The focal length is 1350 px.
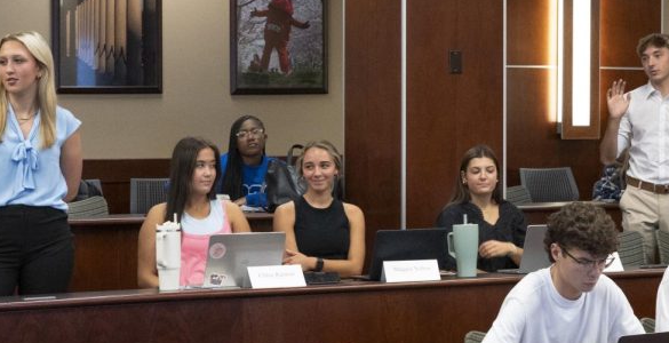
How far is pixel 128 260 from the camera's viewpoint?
7.20 m

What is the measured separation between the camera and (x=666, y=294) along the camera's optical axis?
4022 millimetres

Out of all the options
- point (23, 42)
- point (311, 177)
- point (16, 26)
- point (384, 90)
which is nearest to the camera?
point (23, 42)

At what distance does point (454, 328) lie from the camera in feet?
16.6

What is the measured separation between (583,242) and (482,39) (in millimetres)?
3327

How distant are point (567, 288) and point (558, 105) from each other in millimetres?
6773

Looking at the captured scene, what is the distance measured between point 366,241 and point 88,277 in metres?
1.48

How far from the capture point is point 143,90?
32.9 ft

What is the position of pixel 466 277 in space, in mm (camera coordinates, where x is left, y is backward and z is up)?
(-512, -5213, -411)

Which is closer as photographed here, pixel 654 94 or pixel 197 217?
pixel 197 217

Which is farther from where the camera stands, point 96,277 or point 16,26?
point 16,26

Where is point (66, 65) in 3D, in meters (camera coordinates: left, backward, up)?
(1.92, -9.86, 0.76)

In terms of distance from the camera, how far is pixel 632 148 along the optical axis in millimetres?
6741

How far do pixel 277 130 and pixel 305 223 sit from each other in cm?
463

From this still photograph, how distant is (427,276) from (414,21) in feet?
6.58

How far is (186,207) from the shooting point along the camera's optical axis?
17.8 feet

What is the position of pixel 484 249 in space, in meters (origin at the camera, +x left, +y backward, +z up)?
(-0.62, -5.57, -0.33)

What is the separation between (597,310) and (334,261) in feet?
6.52

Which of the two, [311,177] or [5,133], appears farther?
[311,177]

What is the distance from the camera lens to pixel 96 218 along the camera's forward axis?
7204mm

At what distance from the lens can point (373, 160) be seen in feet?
22.8

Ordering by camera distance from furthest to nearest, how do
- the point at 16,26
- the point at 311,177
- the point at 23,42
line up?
the point at 16,26, the point at 311,177, the point at 23,42

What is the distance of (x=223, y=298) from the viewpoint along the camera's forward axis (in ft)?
15.6
